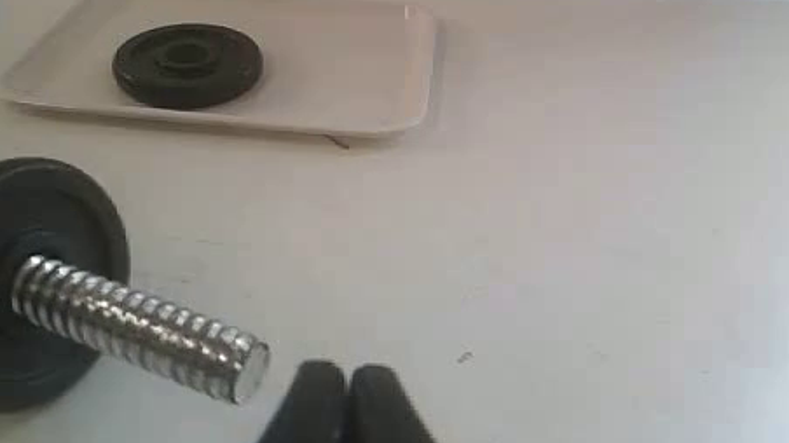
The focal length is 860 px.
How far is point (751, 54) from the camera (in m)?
0.572
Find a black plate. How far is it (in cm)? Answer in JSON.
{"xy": [187, 67], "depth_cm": 52.7}
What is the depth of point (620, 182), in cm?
44.7
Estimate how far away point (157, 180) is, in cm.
44.9
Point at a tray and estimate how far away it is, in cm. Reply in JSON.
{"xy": [393, 72], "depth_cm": 55.3}
